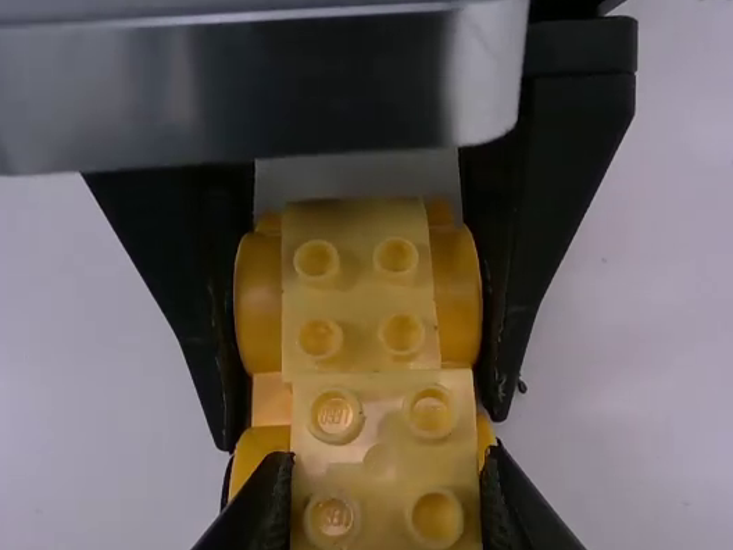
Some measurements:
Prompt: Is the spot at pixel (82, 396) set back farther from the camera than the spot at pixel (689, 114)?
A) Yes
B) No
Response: B)

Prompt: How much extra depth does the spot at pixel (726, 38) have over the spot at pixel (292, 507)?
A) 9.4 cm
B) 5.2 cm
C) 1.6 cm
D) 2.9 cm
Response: A)

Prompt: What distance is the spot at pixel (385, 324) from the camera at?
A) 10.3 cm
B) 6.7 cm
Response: A)

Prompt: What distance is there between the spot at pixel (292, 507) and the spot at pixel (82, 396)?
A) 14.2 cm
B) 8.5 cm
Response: B)

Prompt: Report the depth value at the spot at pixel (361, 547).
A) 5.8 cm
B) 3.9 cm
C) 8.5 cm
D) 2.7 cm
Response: C)

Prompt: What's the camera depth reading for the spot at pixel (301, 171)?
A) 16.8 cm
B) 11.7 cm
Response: A)

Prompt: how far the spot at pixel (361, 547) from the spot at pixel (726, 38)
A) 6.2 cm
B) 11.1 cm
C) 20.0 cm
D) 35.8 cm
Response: C)

